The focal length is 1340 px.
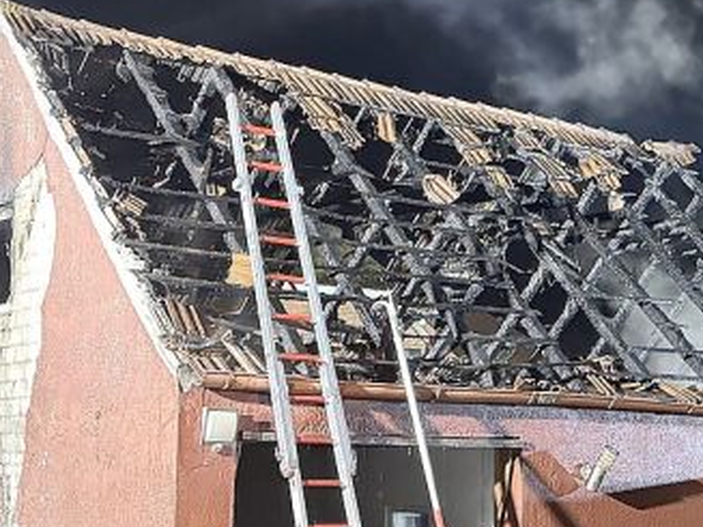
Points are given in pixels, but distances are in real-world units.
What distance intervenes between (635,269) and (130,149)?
219 inches

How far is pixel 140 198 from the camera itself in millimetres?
10749

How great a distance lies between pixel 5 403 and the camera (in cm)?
1119

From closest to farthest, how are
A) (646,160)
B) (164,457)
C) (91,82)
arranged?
(164,457) → (91,82) → (646,160)

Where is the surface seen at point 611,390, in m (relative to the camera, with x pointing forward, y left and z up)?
(10.88, -2.14, -1.04)

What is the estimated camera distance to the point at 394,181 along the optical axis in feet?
42.6

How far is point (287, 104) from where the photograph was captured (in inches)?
500

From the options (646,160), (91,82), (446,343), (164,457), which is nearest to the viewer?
(164,457)

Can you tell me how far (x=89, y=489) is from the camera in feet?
31.9

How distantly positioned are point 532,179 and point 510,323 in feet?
8.35

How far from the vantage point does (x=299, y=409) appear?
29.6 ft

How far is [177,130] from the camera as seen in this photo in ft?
37.4

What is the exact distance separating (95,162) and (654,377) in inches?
196

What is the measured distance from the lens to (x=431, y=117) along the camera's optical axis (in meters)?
13.9

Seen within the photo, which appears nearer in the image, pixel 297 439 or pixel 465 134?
pixel 297 439

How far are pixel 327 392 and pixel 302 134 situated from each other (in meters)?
4.98

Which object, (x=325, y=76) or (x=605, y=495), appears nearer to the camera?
(x=605, y=495)

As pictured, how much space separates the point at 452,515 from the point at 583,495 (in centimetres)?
131

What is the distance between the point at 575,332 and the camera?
14924 millimetres

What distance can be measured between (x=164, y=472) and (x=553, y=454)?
10.3 feet

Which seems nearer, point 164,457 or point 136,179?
point 164,457

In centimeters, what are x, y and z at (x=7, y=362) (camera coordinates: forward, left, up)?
(1125, 283, -82)

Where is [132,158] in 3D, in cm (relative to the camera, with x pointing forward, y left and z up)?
(1205, 193, 93)
